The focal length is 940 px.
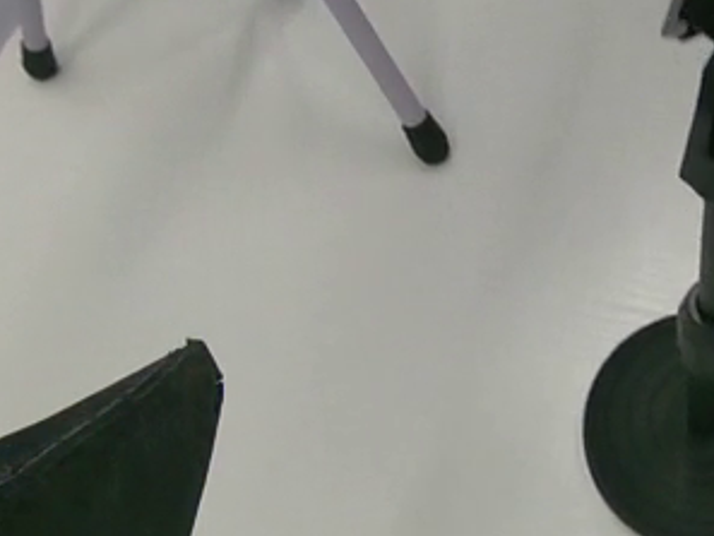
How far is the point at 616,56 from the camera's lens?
1.660ft

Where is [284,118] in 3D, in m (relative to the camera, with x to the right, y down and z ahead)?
(-0.040, -0.086, 0.559)

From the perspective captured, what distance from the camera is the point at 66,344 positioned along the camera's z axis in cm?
53.8

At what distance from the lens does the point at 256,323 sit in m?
0.505

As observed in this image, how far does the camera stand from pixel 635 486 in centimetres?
39.8

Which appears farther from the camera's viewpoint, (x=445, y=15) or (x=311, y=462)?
(x=445, y=15)

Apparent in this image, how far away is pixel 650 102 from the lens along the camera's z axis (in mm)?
486

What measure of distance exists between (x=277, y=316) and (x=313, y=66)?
0.160 m

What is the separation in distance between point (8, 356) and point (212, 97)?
0.605ft

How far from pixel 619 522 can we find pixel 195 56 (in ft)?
1.244

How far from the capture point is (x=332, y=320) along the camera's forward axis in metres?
0.491

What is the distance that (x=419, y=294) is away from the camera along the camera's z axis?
0.482m

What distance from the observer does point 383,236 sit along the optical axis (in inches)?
19.81

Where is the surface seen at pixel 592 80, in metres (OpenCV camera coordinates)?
(0.129, -0.103, 0.504)

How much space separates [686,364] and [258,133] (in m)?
0.322

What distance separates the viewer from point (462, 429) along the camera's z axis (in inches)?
17.48

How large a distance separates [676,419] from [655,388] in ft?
0.058

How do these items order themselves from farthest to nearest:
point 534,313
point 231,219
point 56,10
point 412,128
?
point 56,10
point 231,219
point 412,128
point 534,313

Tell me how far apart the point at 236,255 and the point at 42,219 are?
130 mm

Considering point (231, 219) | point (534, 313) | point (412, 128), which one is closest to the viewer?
point (534, 313)

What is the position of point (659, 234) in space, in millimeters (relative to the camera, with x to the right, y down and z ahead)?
(151, -17, 453)

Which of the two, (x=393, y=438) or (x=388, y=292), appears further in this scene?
(x=388, y=292)

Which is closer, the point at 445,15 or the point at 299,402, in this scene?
the point at 299,402
